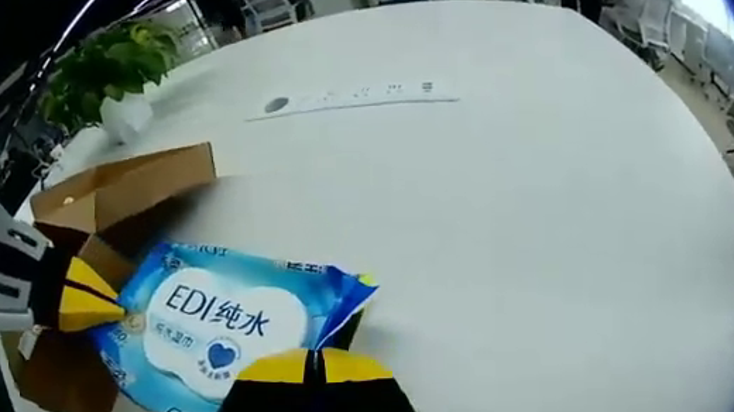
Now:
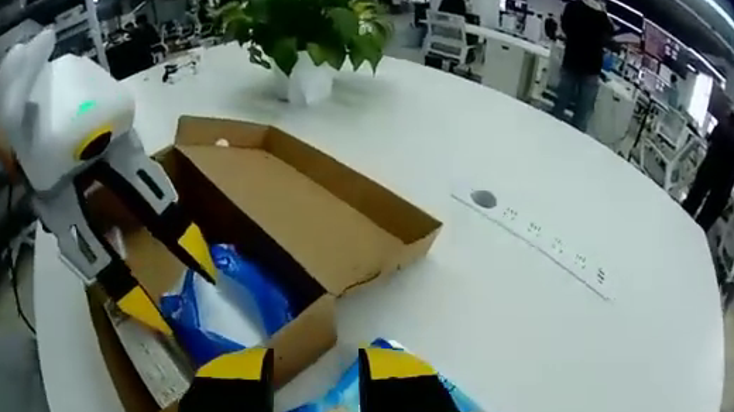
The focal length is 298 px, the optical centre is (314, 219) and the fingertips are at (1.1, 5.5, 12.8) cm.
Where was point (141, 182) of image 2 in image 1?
[14, 239]
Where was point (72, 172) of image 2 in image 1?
out of view
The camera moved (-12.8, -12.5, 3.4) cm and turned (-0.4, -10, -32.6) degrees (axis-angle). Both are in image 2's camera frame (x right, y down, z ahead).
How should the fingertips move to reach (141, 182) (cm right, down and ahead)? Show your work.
In image 1: (14, 239)
Lens distortion: too large to triangulate
Estimated depth: about 18.0 cm
Right of the camera: about -11.9 cm
Down from the camera: about -2.5 cm
From the fingertips = (right, down, depth) - fingertips = (-11.9, -2.5, 18.0) - (1.1, 5.5, 12.8) = (-13.0, -8.0, 5.2) cm
Is that point where the fingertips would close? no
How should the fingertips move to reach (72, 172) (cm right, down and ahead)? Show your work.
In image 1: out of view, so can't triangulate
Estimated depth: about 13.5 cm
Right of the camera: about -14.6 cm
Down from the camera: about -2.8 cm
From the fingertips = (right, down, depth) - fingertips = (-14.6, -2.8, 13.5) - (1.1, 5.5, 12.8) = (-15.7, -8.3, 0.7) cm
Is that point where the fingertips would close? no
